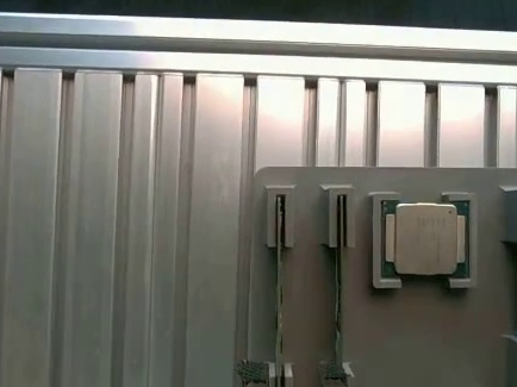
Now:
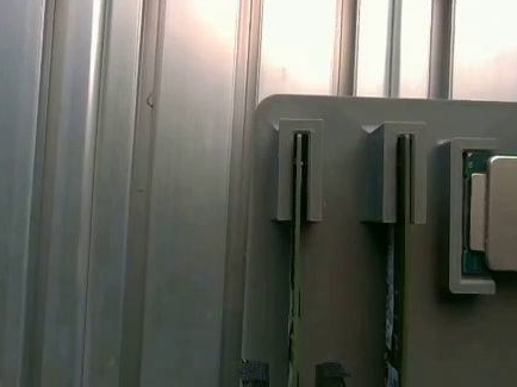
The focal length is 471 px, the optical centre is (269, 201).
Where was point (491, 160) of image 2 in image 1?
[397, 206]
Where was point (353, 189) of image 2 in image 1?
[315, 224]
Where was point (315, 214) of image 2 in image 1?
[289, 243]
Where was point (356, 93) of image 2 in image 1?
[317, 162]
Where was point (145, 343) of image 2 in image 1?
[188, 321]
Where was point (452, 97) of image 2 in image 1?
[378, 160]
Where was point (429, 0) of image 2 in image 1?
[364, 100]
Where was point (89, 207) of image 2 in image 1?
[151, 237]
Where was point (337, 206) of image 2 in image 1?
[305, 234]
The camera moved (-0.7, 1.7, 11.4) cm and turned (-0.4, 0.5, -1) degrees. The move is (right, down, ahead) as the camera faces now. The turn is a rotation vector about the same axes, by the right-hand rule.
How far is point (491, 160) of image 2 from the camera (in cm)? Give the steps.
Same point in image 1: (397, 206)
Lens distortion: small
Corrected for the turn = (397, 206) rotated by (0.4, -0.5, 1) degrees = (393, 205)
Disparity in x = 393 - 491 = -98 px
Pixels from centre = 393 - 269 = 124 px
Depth = (focal length · move right - pixels from centre · move ahead) / disparity = (471 · (-0.7) - 124 · 11.4) / (-98) = (-329.7 - 1413.6) / (-98) = -1743.3 / (-98) = 17.8 cm
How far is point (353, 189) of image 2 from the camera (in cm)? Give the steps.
Same point in image 1: (315, 224)
Lens distortion: small
Corrected for the turn = (315, 224) rotated by (0.4, -0.5, 1) degrees = (310, 221)
Disparity in x = 310 - 353 = -43 px
Pixels from centre = 310 - 269 = 41 px
Depth = (focal length · move right - pixels from centre · move ahead) / disparity = (471 · (-0.7) - 41 · 11.4) / (-43) = (-329.7 - 467.4) / (-43) = -797.1 / (-43) = 18.5 cm
